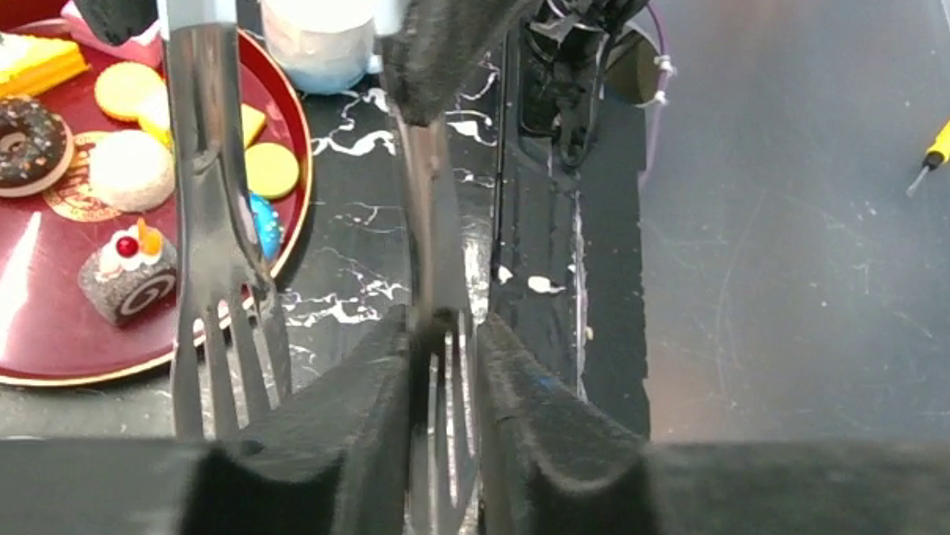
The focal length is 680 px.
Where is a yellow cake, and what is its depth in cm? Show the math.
Location: (13, 65)
Edge pixels: (17, 35), (28, 94)
Size in pixels = sqrt((28 - 17)^2 + (94 - 35)^2) = 60 px
True size: about 4.0 cm
Depth = focal length * true size / size in pixels = 680 * 4.0 / 60 = 45.3 cm
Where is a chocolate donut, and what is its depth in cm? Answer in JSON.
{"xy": [13, 140], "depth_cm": 45.9}
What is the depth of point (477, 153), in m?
0.556
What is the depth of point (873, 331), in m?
0.573
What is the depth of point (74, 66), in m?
0.493
